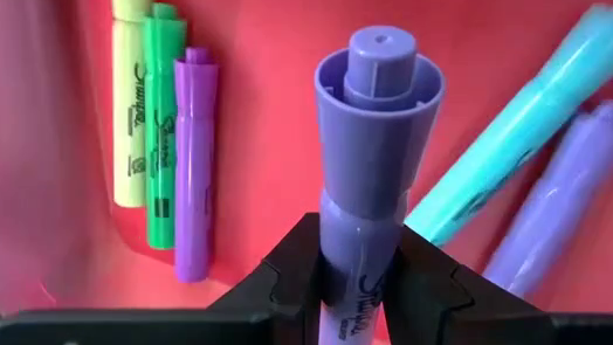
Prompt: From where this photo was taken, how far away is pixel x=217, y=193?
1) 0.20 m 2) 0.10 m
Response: 1

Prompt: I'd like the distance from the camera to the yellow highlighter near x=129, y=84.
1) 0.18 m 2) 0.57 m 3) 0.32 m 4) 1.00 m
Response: 1

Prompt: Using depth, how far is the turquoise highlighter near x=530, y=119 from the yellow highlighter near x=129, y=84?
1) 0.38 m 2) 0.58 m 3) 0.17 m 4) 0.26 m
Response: 3

